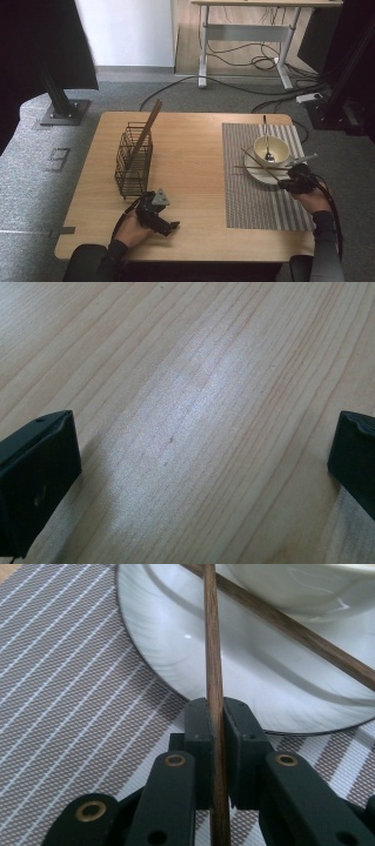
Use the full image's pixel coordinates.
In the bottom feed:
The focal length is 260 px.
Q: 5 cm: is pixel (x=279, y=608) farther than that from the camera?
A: Yep
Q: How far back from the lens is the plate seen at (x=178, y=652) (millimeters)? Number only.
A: 148
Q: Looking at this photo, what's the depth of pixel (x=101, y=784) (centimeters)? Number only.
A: 13.9
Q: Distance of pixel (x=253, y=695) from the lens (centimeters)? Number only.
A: 14.3
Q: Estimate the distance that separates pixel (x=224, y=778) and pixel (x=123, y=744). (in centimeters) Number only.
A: 7.7
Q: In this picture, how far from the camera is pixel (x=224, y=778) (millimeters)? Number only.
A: 84
